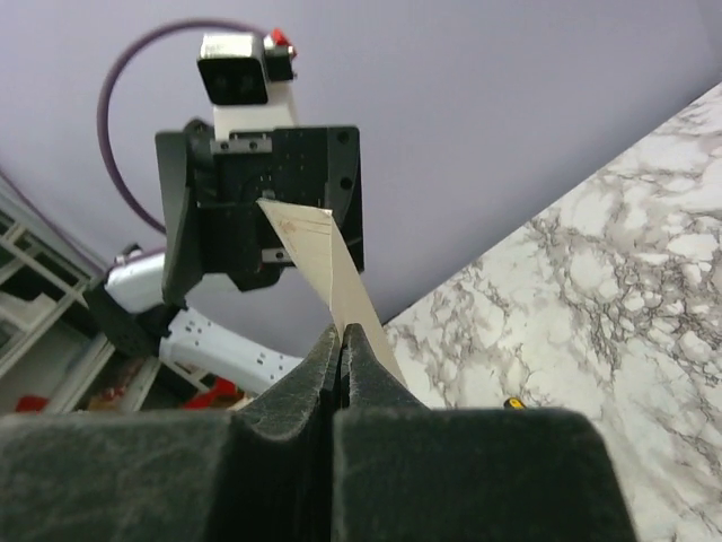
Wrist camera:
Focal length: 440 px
[request] how far past the spot at (344,176) is the spot at (414,382), depth-wise
Reply in plain English.
[reply] Around 41.3 cm, I think.
[request] Distance of the spot at (370,147) from the lens? Reply in plain English.
[reply] I'd estimate 76.4 cm.
[request] Which is more close to camera, the spot at (24,358) or the spot at (54,206)? Reply in plain English.
[reply] Should be the spot at (54,206).
[request] Okay, the spot at (446,204) versus the spot at (5,383): which one's closer to the camera? Reply in plain English.
[reply] The spot at (446,204), I think.
[request] How distant is the spot at (24,358) from the spot at (344,176)? Reply in plain English.
[reply] Close to 275.9 cm.
